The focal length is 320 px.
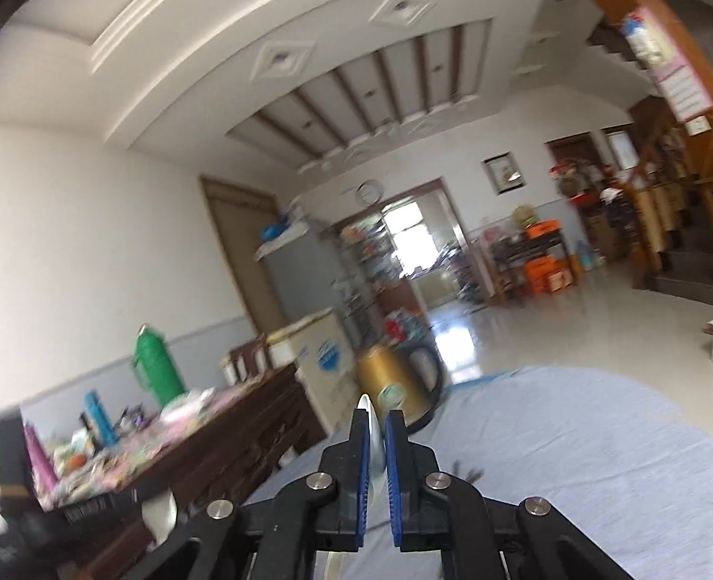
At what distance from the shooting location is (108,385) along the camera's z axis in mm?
1207

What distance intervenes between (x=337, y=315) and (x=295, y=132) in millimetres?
2053

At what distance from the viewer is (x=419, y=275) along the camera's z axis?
4926mm

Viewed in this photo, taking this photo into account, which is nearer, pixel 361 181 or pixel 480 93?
pixel 480 93

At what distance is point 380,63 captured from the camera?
2.402 metres

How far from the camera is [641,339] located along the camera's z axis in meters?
1.453

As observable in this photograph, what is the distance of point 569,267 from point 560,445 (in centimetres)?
396.9

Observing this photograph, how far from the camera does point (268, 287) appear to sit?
320.1cm

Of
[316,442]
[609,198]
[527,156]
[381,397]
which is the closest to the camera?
[381,397]

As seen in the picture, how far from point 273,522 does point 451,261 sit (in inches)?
194.78

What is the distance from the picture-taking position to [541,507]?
0.221 ft

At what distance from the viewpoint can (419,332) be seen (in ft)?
14.160

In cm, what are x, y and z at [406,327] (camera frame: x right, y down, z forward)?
(69.1, 50.9, 435.1)

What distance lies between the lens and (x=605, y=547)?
6.66 inches

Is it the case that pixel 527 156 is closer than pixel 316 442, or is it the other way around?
pixel 316 442

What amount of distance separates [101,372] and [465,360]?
2.730 m

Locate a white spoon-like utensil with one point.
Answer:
[375, 446]

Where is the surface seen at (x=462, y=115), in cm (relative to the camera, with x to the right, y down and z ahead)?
(145.4, -255.3, 393.2)
